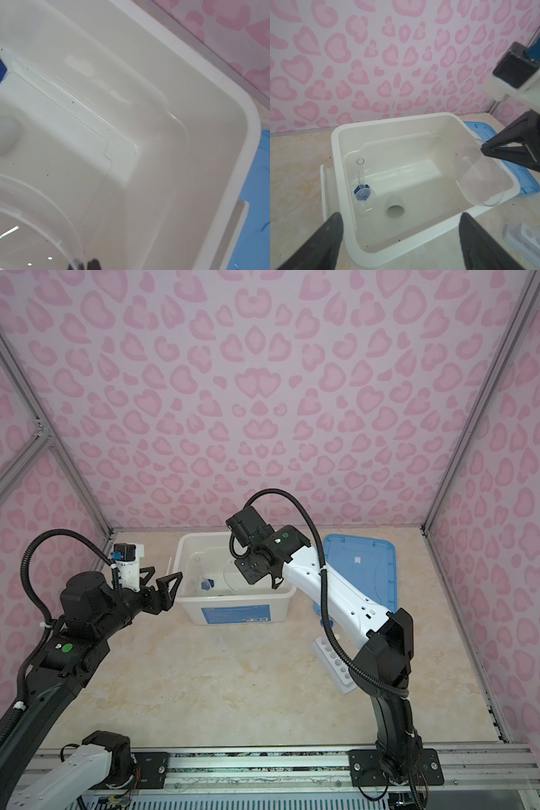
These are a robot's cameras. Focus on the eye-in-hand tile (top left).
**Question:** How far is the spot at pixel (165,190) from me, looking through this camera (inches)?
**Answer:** 10.2

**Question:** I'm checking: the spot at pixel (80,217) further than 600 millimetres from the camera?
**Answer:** No

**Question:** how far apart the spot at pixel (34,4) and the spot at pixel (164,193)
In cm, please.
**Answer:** 22.6

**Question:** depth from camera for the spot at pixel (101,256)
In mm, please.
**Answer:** 270

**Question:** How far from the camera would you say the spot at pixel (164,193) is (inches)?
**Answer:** 10.1

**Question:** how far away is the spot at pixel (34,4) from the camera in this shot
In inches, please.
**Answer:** 8.7

